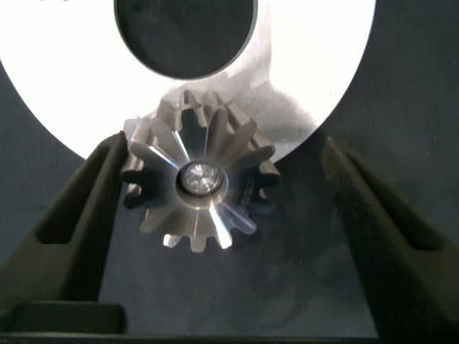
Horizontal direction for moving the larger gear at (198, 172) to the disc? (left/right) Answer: left
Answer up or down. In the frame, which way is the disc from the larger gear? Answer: up
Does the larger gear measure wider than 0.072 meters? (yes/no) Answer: no
